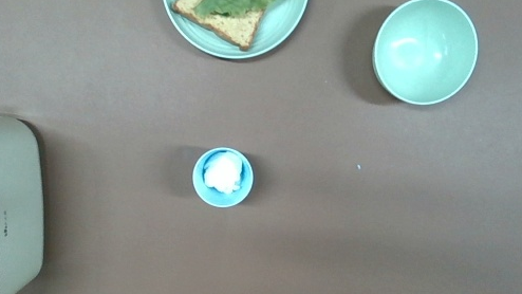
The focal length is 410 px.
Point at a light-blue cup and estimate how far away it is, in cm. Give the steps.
Location: (424, 56)
Edges: (373, 50), (477, 50)
Span in the image = 477 - 373 = 104 px
Real span: about 13.4 cm
Depth = focal length * real span / span in the image = 410 * 13.4 / 104 = 52.8 cm
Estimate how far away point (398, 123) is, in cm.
59.7
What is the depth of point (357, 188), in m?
0.614
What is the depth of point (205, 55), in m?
0.581
